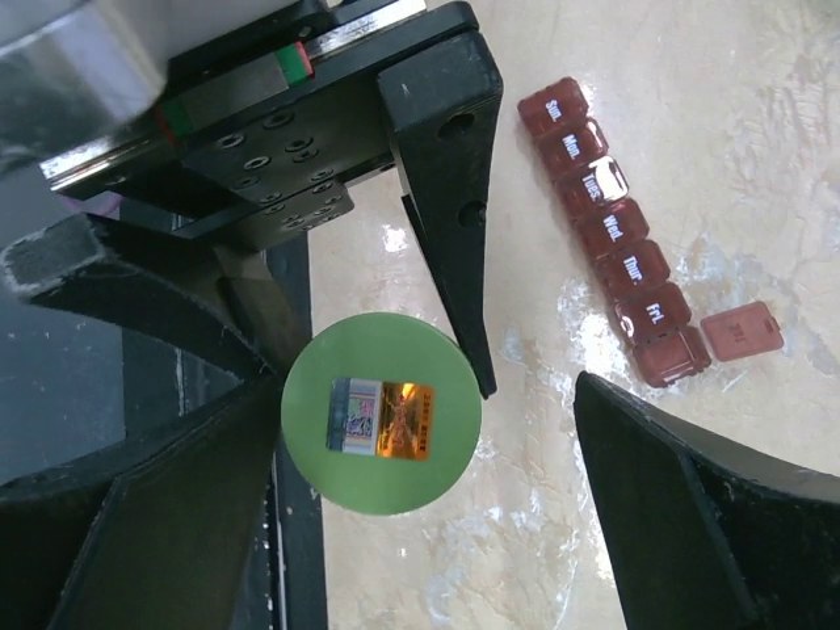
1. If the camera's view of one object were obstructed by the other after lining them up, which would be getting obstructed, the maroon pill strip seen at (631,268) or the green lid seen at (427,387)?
The maroon pill strip.
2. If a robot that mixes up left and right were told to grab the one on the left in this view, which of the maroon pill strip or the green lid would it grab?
The maroon pill strip.
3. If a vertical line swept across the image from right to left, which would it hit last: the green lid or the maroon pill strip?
The green lid.
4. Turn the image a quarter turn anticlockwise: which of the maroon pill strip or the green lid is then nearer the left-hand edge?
The maroon pill strip.
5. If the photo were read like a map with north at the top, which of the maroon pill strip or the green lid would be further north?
The maroon pill strip.
